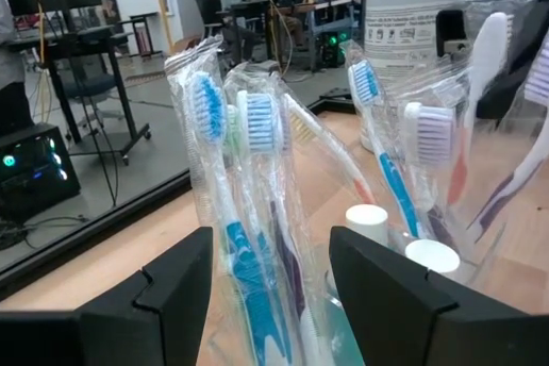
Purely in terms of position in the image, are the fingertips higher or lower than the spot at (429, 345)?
Higher
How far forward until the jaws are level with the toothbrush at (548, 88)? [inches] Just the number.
3.0
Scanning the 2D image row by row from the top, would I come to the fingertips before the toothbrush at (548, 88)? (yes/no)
No
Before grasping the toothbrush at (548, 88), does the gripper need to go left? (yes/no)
No
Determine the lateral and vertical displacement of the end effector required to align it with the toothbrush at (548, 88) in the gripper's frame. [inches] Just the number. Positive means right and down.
(5.6, -1.5)
